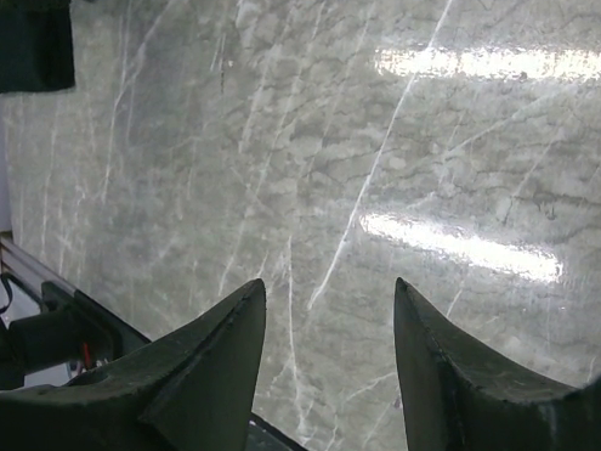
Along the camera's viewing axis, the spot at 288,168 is 30.6 cm out.
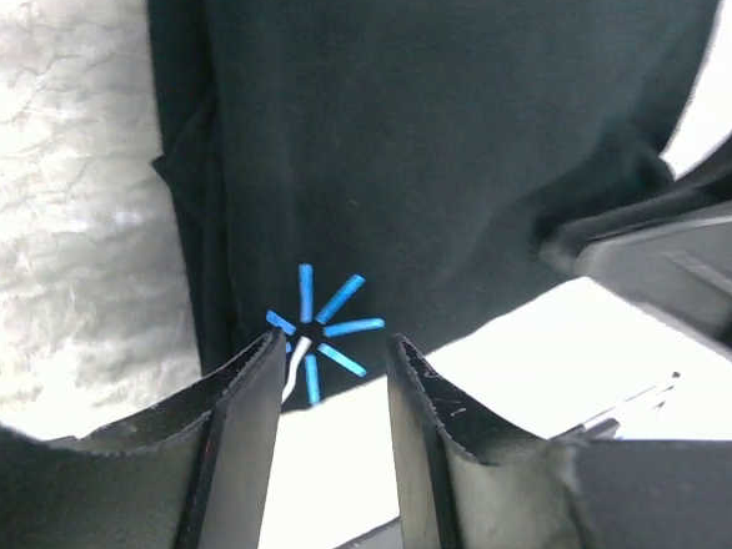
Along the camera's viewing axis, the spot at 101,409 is 15.0 cm out.
